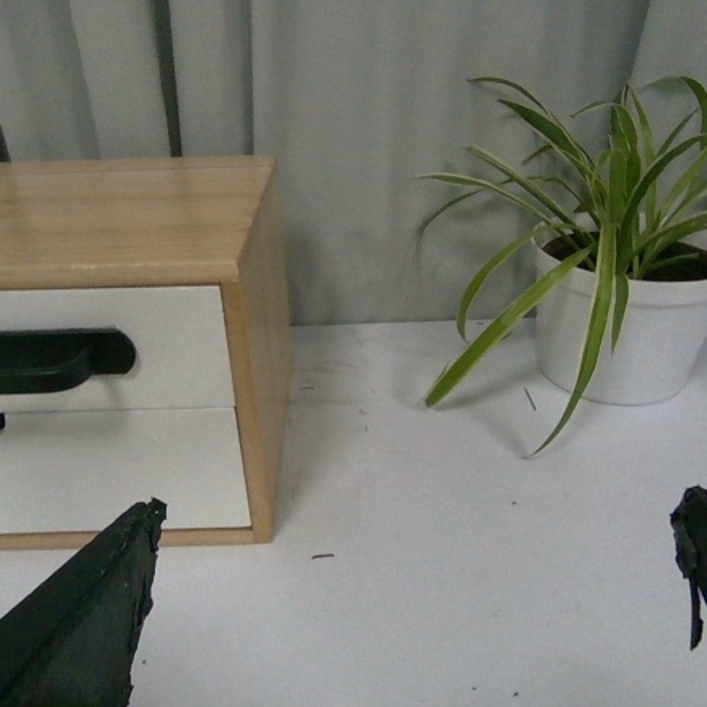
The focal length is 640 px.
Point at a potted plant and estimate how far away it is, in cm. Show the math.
Position in the image: (629, 218)
Edges: (635, 88), (638, 402)
Span in the image = sqrt((638 - 635)**2 + (402 - 88)**2) = 314 px
Physical span ~ 27.6 cm
Distance = focal length * physical span / span in the image = 640 * 27.6 / 314 = 56.3 cm
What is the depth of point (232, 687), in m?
0.352
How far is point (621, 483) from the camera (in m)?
0.487
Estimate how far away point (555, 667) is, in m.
0.358
